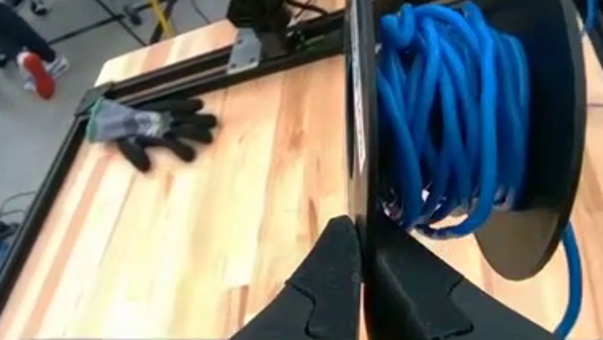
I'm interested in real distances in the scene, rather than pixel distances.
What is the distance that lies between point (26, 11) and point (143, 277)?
11.773 feet

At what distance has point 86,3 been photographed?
10.724 feet

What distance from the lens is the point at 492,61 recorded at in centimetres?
11.2

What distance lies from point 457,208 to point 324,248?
0.144 ft

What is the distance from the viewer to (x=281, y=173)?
1.974 ft

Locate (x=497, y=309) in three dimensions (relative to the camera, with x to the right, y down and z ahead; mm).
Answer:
(25, 18, 66)

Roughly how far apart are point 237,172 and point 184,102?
171mm

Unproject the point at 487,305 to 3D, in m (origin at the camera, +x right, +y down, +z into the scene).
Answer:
(0.024, 0.018, 0.067)

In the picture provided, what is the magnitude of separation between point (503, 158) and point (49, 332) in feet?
2.021

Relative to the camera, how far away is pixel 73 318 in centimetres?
59.4

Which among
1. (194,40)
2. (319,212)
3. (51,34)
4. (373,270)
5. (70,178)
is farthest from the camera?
(51,34)

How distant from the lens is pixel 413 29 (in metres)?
0.118

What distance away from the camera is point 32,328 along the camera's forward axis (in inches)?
24.05

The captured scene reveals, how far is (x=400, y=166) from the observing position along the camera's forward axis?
0.109 m

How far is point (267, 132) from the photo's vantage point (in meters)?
0.658

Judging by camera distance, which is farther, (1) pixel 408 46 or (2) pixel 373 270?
(1) pixel 408 46

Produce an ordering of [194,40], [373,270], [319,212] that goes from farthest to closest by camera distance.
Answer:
1. [194,40]
2. [319,212]
3. [373,270]

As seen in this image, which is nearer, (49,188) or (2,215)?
(49,188)

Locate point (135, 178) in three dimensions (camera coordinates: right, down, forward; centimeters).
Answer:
(-22.8, 1.2, 71.0)

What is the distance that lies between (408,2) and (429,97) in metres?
0.605

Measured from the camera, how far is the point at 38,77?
105.07 inches

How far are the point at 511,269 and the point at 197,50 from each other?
0.783 metres

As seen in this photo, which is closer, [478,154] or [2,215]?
[478,154]
